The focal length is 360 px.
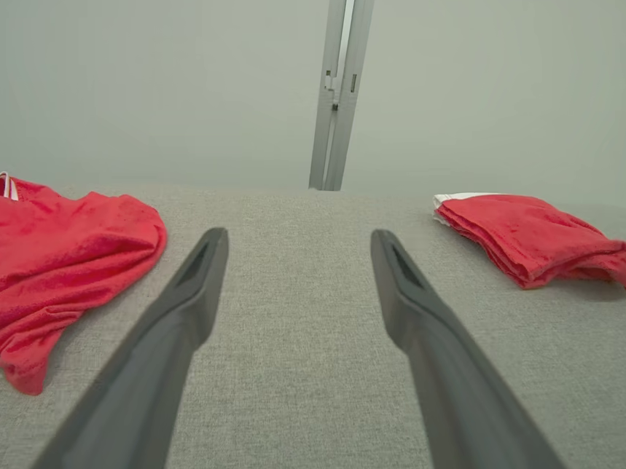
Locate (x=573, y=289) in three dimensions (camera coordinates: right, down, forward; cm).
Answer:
(25.4, 5.4, 36.1)

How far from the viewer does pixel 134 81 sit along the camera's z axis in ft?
2.200

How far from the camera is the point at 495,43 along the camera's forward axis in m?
0.731

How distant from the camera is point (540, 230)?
36.1 centimetres

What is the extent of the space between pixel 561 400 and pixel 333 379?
0.521 ft

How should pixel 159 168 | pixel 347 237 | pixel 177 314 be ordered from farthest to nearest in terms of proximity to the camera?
pixel 159 168 > pixel 347 237 > pixel 177 314

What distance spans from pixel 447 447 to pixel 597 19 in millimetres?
1002

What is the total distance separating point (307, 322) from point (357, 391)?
0.064 m

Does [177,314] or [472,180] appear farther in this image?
[472,180]

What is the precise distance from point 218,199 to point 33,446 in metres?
0.311

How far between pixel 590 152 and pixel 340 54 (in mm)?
675

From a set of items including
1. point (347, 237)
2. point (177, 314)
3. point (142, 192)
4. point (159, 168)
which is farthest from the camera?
point (159, 168)

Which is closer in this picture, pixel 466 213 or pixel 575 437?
pixel 575 437

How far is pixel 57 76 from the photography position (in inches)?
25.34

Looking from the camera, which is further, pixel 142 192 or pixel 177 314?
pixel 142 192

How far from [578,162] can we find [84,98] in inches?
45.20

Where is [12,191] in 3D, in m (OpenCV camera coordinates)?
(-0.346, -0.050, 0.379)

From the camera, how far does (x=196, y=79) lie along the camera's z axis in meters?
0.687

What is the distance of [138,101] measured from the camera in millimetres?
691

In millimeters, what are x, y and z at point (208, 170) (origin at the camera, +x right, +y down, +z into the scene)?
(-237, -145, 787)

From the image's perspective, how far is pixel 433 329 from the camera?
7.6 centimetres

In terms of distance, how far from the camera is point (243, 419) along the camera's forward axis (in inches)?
8.39

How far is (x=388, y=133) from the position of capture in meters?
0.797
